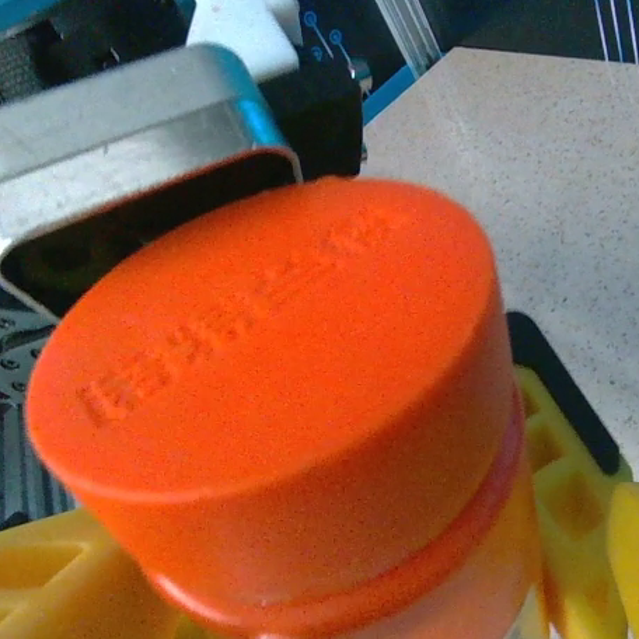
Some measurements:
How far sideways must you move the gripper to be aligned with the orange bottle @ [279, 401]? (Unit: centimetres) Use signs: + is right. -1.0
